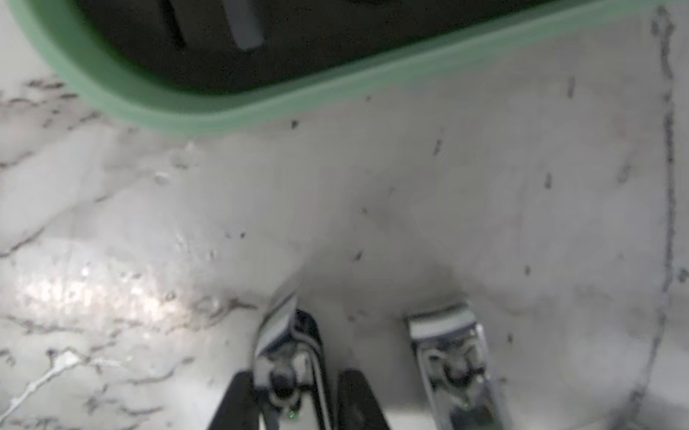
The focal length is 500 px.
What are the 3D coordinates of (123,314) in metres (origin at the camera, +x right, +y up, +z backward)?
(-0.044, -0.018, -0.099)

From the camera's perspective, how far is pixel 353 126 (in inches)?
3.38

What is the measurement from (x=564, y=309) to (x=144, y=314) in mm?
80

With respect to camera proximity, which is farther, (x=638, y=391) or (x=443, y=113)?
(x=638, y=391)

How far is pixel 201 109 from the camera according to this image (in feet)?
0.213

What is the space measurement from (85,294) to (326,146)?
0.055 m

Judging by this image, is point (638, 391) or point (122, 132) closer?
point (122, 132)

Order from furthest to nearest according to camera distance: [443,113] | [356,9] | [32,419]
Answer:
[32,419], [443,113], [356,9]

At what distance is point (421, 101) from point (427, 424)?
2.45 inches

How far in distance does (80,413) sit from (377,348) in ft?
0.208

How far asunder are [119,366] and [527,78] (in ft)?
0.306

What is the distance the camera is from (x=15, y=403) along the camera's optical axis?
4.20 inches

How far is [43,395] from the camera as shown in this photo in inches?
4.17

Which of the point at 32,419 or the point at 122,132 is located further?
the point at 32,419

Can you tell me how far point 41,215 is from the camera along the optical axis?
9.1 cm

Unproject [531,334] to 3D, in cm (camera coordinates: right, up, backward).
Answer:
(3.5, -2.0, -10.3)

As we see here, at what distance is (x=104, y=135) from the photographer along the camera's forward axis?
0.086 meters

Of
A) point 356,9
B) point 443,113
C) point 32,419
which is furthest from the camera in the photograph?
point 32,419

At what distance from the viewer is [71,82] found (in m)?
0.061

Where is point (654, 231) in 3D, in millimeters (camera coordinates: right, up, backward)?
(55, -2, -96)

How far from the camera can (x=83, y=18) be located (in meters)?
0.063

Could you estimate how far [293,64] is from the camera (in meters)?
0.068
